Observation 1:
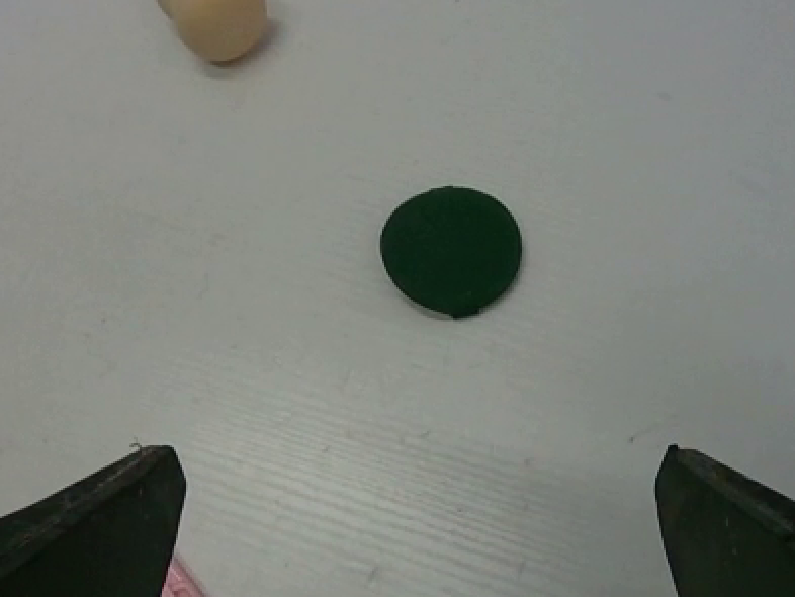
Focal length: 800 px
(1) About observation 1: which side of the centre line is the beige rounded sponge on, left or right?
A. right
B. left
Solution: B
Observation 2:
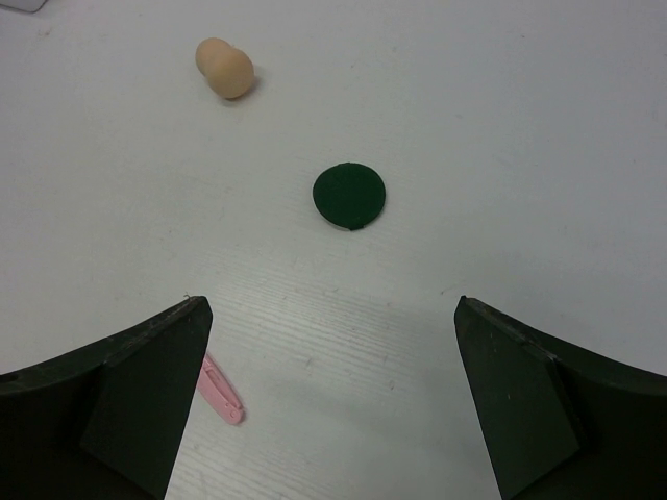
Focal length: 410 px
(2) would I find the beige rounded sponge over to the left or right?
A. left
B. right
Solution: A
